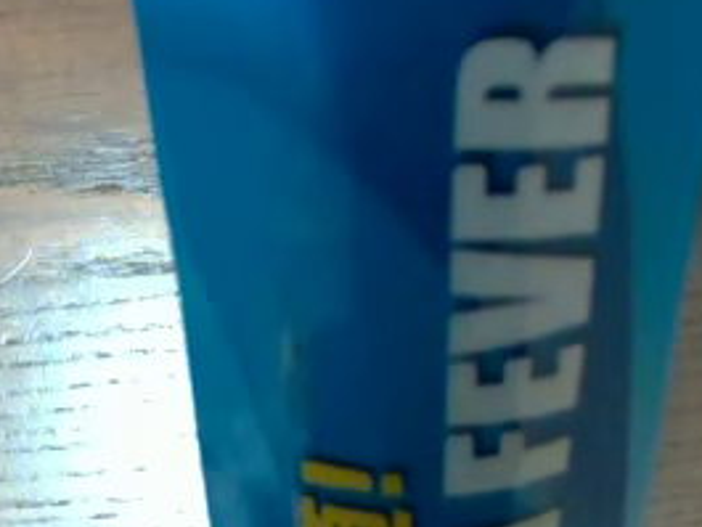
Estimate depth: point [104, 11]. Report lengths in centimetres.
13.6 cm
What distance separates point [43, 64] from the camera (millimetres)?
139 mm
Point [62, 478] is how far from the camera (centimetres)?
16.8 cm
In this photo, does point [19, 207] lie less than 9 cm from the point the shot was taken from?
no
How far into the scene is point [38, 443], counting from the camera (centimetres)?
16.5 cm
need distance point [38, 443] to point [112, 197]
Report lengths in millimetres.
52 mm
